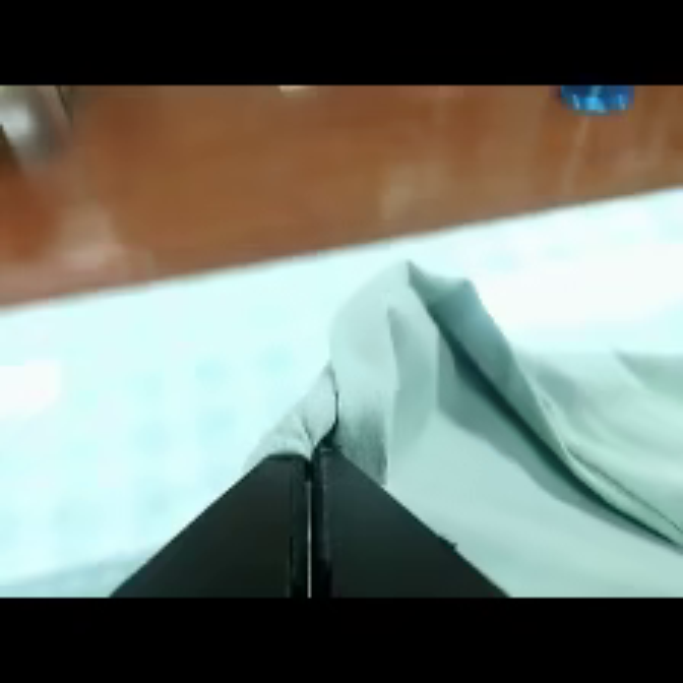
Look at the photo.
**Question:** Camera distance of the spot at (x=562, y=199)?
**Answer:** 992 mm

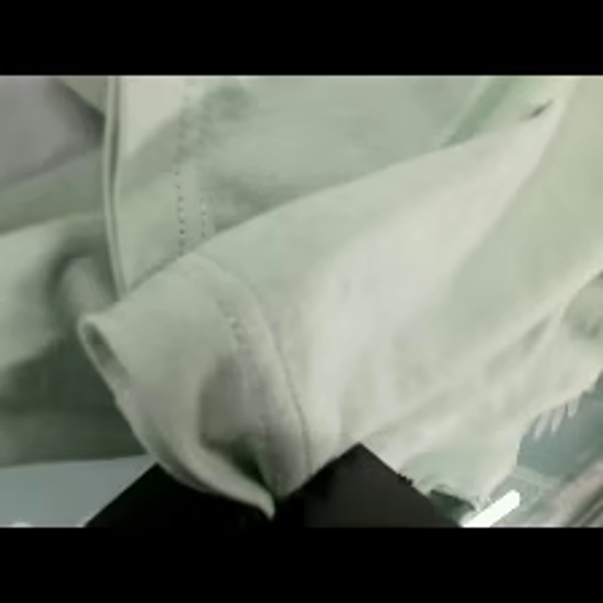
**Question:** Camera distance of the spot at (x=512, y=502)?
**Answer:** 370 mm

